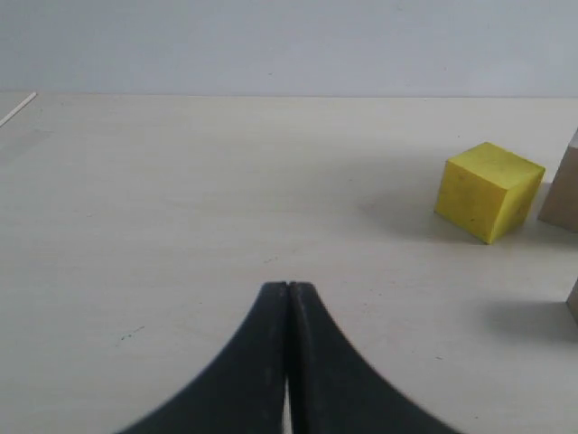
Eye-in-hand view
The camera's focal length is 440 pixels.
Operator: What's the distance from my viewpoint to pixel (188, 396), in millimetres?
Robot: 67mm
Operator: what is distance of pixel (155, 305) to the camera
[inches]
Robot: 13.4in
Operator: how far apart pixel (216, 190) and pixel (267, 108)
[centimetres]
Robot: 21.1cm
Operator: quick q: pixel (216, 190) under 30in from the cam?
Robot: yes
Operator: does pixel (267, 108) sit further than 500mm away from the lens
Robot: yes
